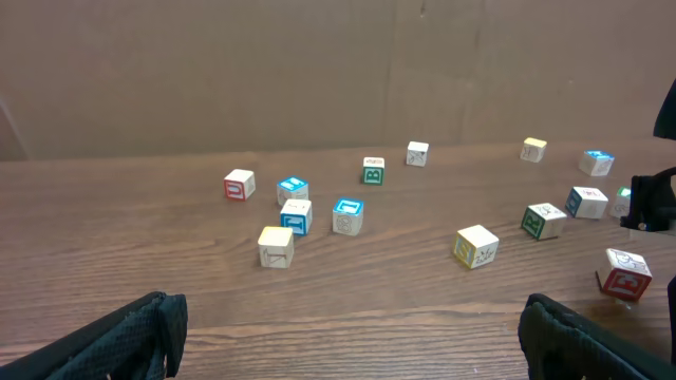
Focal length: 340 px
If the tree-printed cube at pixel (374, 163) slides left in the image, does the sideways gap between it and the whitish printed cube at pixel (625, 276) get smaller?
Answer: no
To swap the whitish printed cube at pixel (625, 276) and the tree-printed cube at pixel (374, 163), which way should someone at the camera slide the whitish printed cube at pixel (625, 276), right or left?
Answer: left
In image coordinates where y increases downward, which object has the smaller y value: the tree-printed cube at pixel (374, 163) or the whitish printed cube at pixel (625, 276)?
Answer: the tree-printed cube
